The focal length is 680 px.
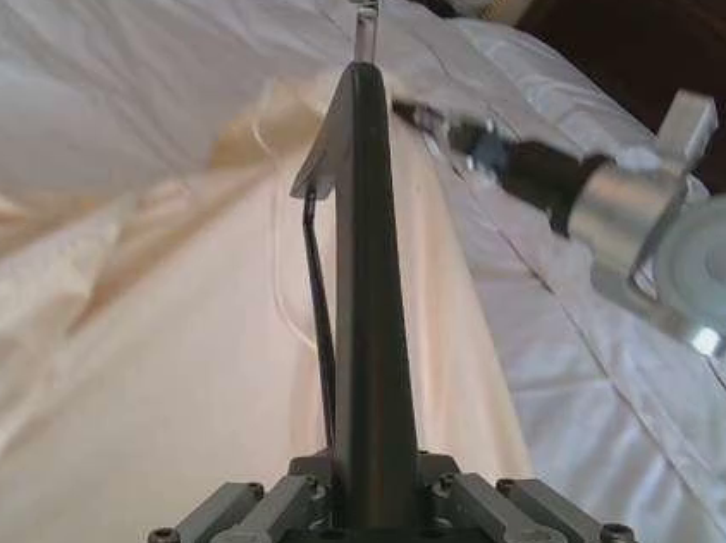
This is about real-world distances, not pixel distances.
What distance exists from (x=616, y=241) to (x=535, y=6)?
2.040m

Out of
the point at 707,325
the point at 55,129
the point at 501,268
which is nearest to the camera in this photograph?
the point at 707,325

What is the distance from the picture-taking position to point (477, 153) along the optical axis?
0.528m

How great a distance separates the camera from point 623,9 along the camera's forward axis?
2055 millimetres

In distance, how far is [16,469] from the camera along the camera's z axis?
0.365m

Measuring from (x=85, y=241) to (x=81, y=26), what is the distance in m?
0.490

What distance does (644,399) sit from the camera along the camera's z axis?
2.670 ft

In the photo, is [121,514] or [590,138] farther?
[590,138]

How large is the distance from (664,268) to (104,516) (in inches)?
15.38

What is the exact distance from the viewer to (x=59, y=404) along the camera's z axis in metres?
0.394

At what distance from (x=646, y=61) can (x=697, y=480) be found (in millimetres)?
1556

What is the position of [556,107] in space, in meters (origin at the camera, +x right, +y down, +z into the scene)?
(0.479, -0.405, 1.732)

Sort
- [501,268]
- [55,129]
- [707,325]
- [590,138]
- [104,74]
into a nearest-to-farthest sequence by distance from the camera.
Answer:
1. [707,325]
2. [55,129]
3. [104,74]
4. [501,268]
5. [590,138]

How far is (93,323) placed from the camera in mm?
432

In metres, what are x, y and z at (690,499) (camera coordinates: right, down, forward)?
(0.340, 0.237, 0.702)

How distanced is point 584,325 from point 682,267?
0.447 meters

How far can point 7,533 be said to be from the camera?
0.342 metres

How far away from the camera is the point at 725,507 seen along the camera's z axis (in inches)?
27.91

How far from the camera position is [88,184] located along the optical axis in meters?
0.629

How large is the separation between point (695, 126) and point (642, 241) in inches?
3.30

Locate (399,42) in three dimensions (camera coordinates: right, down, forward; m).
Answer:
(0.073, -0.462, 1.404)

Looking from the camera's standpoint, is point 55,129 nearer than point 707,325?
No

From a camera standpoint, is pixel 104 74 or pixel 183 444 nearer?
pixel 183 444
